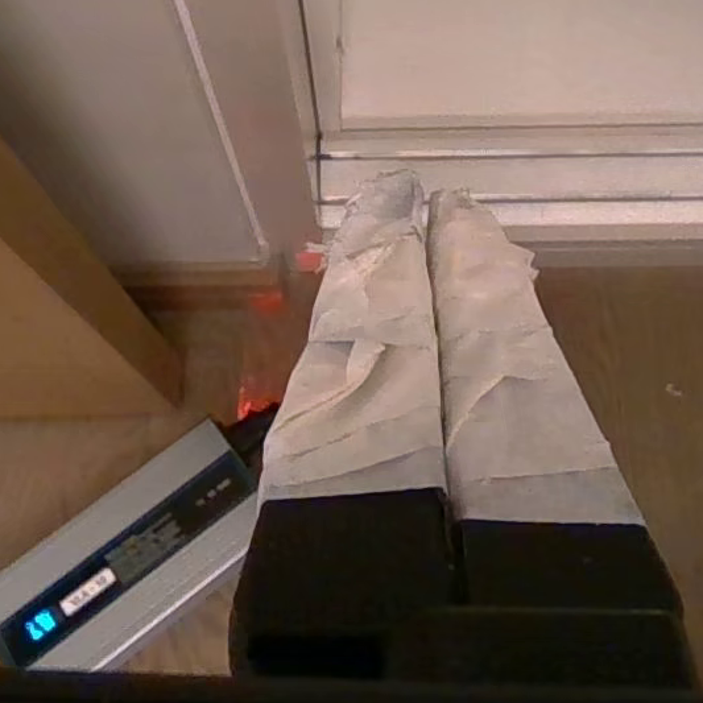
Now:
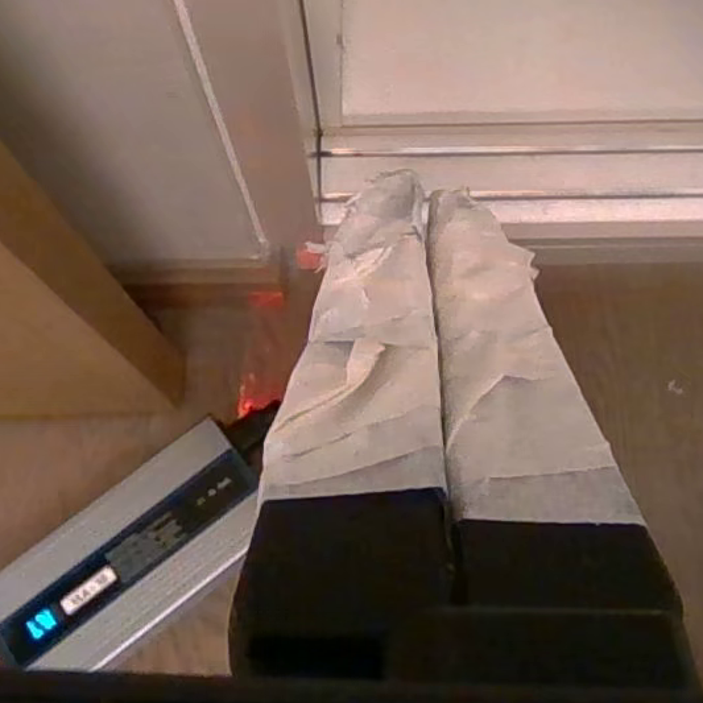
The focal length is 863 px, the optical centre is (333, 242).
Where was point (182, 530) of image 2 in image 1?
[182, 532]
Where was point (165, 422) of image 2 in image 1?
[165, 424]
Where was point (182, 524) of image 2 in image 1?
[182, 525]
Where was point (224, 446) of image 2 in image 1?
[224, 447]
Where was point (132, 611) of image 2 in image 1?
[132, 612]
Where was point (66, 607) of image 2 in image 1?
[66, 608]
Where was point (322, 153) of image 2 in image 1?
[321, 156]
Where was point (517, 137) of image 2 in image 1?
[516, 140]
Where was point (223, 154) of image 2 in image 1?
[224, 156]
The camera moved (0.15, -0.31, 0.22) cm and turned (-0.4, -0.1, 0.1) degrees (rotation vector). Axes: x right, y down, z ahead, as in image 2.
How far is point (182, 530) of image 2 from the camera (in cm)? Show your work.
In image 1: (182, 532)
Lens distortion: small
With the camera's turn undone = (182, 532) rotated by (0.4, 0.1, -0.1) degrees = (184, 525)
Shift in y = 525 − 530 = -5 px, too small to triangulate
Estimated depth ≈ 57.7 cm
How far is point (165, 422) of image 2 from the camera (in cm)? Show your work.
In image 1: (165, 424)
Lens distortion: small
With the camera's turn undone = (165, 424) rotated by (0.4, 0.1, -0.1) degrees = (167, 418)
Shift in y = 418 − 422 = -4 px, too small to triangulate
Estimated depth ≈ 66.4 cm
